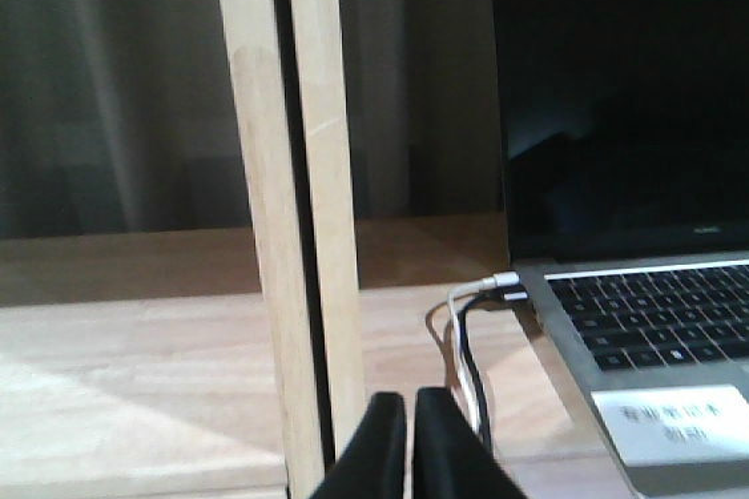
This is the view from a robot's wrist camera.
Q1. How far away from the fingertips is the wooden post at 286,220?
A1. I estimate 174 mm.

